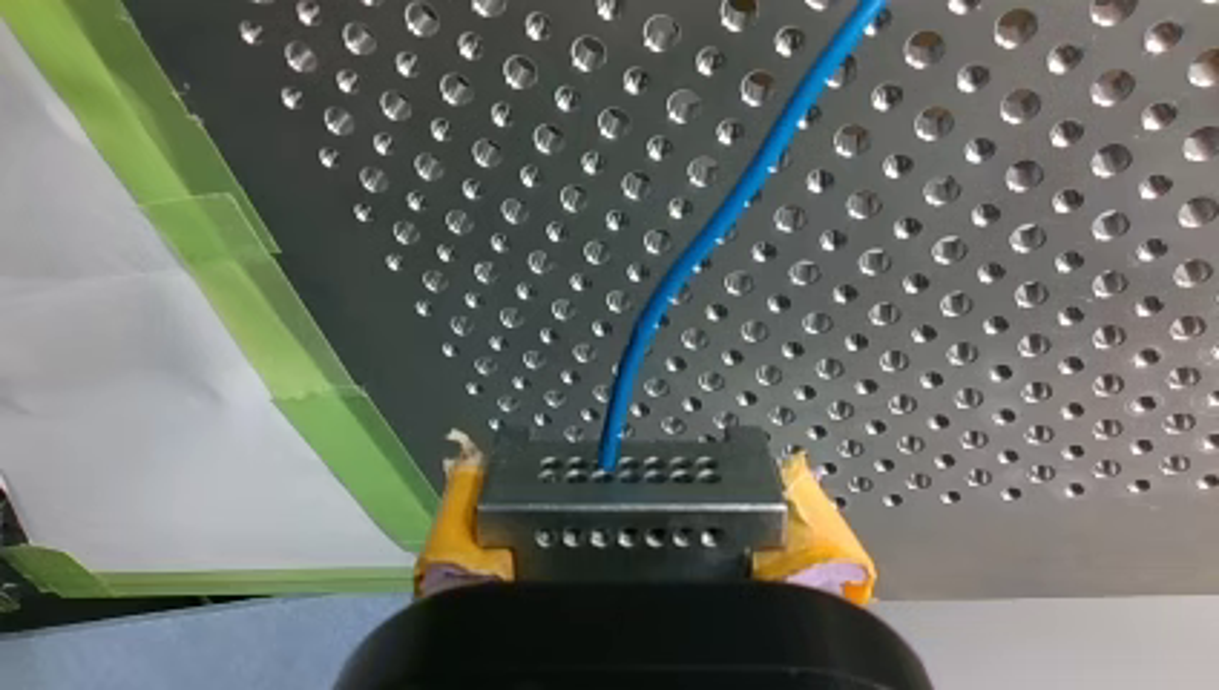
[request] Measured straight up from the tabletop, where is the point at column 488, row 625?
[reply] Measured up from the tabletop, the point at column 488, row 625 is at 173 millimetres.
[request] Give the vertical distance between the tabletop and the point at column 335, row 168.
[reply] Measured up from the tabletop, the point at column 335, row 168 is at 0 millimetres.
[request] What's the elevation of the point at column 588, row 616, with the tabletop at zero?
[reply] Relative to the tabletop, the height of the point at column 588, row 616 is 169 millimetres.
